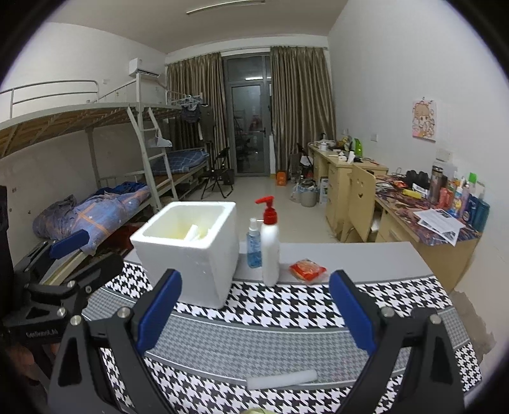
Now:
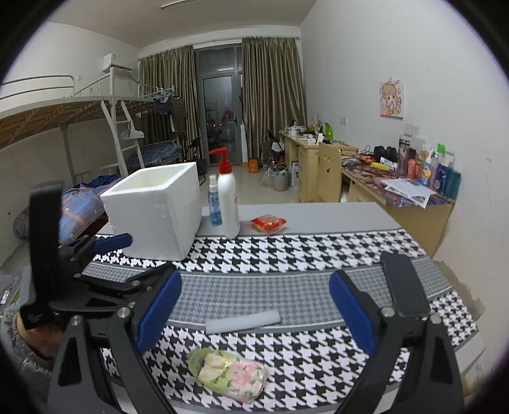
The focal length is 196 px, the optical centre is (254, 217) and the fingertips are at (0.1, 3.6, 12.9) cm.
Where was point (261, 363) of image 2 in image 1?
out of view
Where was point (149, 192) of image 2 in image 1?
[189, 249]
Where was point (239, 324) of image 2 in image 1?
[278, 382]
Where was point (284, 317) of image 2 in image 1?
[320, 375]
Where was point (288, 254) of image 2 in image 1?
[327, 307]
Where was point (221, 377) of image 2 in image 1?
out of view
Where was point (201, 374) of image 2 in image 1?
out of view
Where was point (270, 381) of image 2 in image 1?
out of view
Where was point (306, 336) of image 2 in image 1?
[337, 392]
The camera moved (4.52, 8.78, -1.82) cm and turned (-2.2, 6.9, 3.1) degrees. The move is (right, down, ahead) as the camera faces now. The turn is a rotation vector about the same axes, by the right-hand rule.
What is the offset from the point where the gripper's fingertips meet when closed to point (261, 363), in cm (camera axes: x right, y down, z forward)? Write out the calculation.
In image 1: out of view, so can't triangulate
Depth by eye ≈ 19.6 cm
Right of the camera ≈ 0.8 cm
Down from the camera ≈ 18.5 cm
From the fingertips = (right, down, depth) - fingertips = (0.8, 18.5, 19.6) - (0.1, 3.6, 12.9) = (0.7, 14.9, 6.7) cm
Would closing now pinch that exact spot? no
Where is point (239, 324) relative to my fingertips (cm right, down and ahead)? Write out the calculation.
In image 1: (278, 382)
Lens distortion: too large to triangulate
Depth by eye ≈ 24.5 cm
Right of the camera ≈ -2.2 cm
Down from the camera ≈ 15.2 cm
From the fingertips = (right, down, depth) - fingertips = (-2.2, 15.2, 24.5) - (0.1, 3.6, 12.9) = (-2.3, 11.6, 11.6) cm
Would closing now pinch that exact spot? no
